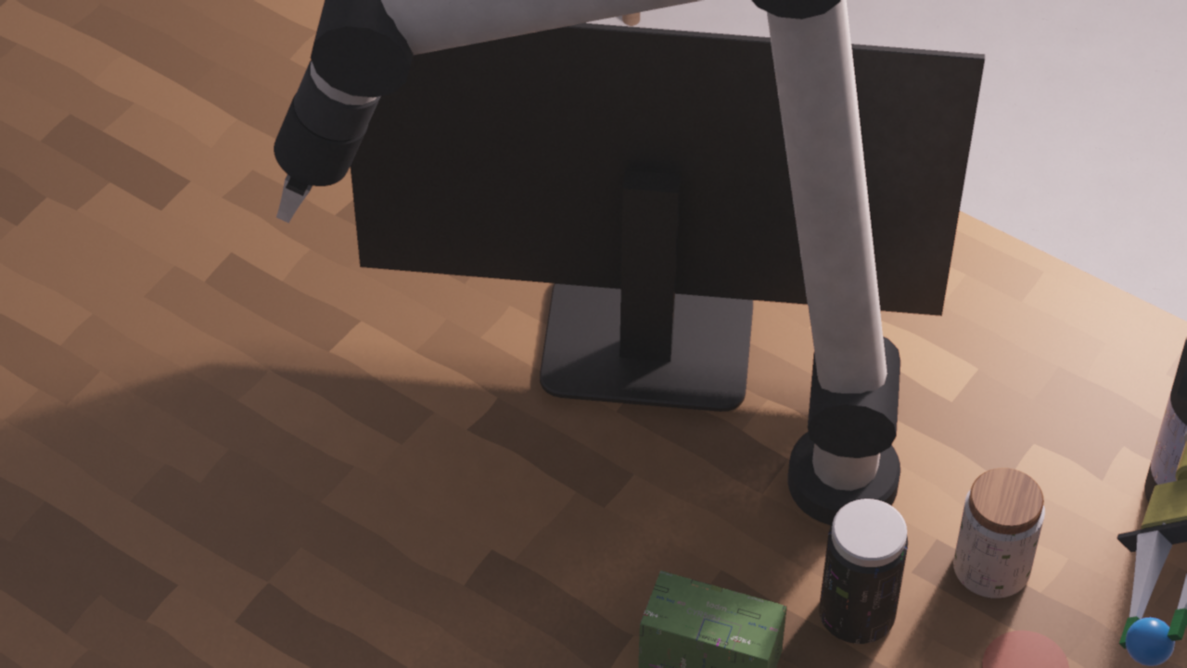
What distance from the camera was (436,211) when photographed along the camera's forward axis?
2.754 metres

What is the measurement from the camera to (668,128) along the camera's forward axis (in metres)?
2.621

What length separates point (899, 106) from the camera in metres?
2.563

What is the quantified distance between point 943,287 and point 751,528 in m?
0.317

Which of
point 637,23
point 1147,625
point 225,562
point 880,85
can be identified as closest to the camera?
point 1147,625

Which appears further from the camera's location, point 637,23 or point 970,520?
point 637,23

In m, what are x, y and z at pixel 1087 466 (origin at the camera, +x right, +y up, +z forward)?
(0.514, -0.137, 2.793)

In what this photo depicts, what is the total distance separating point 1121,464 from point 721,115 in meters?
0.583

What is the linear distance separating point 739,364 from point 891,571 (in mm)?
381

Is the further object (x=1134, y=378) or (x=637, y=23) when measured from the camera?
(x=637, y=23)

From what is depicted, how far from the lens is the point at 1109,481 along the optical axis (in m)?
2.781

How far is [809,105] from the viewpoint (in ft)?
7.548

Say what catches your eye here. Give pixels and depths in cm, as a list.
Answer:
- ball (1149,642): 220.3 cm

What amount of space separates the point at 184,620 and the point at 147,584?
58mm

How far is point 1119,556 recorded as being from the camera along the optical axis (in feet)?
8.933

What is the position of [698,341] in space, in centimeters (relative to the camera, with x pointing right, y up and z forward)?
(11.3, -0.8, 288.1)

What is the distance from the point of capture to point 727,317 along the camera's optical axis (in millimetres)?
2902

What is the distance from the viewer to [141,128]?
3086 millimetres
